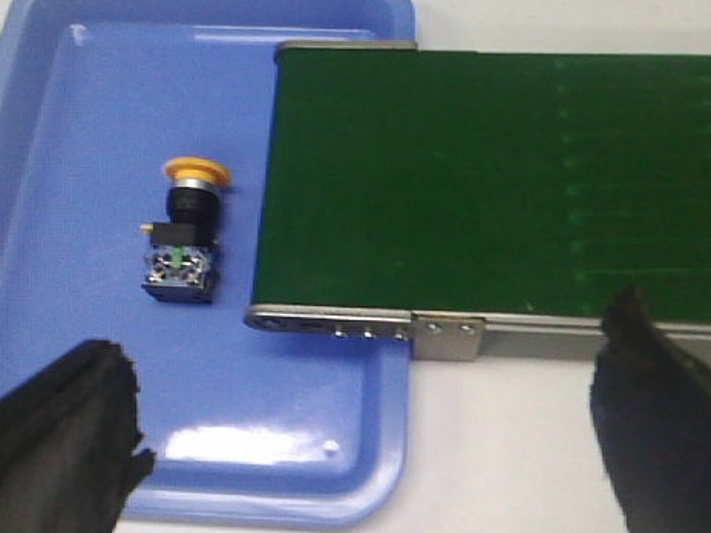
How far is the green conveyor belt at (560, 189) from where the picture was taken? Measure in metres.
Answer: Looks like 0.370 m.
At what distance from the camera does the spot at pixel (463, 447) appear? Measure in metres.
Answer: The camera is 0.397 m from the spot at pixel (463, 447).
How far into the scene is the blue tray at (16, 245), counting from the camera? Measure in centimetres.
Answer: 44.7 cm, roughly.
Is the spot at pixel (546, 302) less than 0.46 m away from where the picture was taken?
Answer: Yes.
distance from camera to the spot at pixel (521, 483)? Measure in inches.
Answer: 15.4 in, roughly.
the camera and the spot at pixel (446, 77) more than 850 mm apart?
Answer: No.
